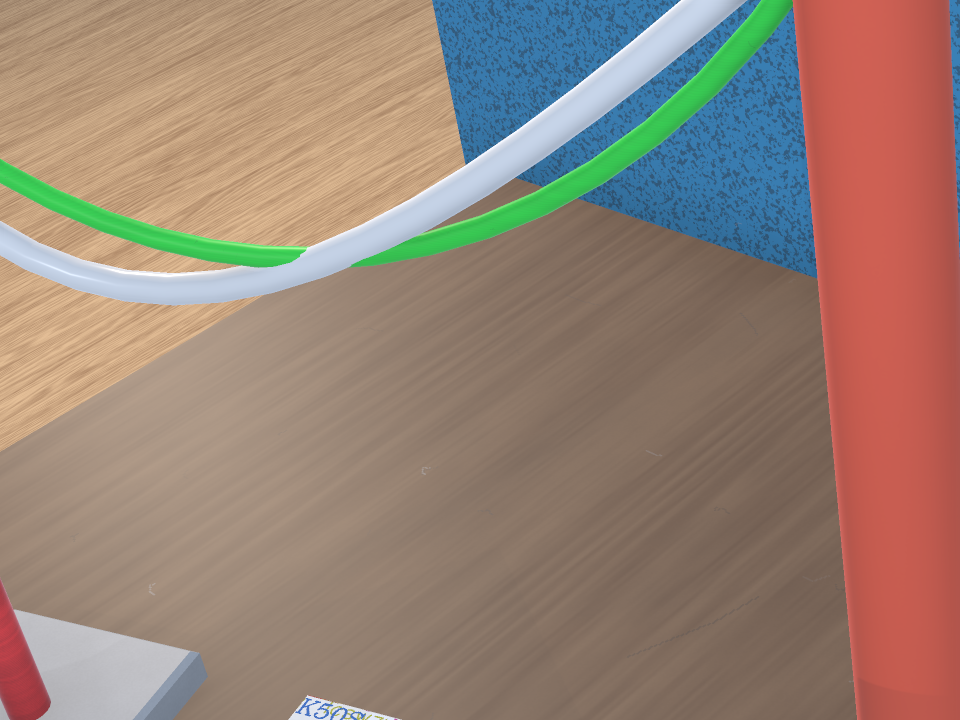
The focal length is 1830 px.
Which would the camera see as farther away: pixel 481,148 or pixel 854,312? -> pixel 481,148
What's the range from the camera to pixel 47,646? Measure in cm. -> approx. 63.7 centimeters
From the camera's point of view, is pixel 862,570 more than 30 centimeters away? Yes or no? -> yes
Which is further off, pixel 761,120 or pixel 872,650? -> pixel 761,120
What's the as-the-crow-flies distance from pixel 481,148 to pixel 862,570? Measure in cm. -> approx. 54.7 centimeters
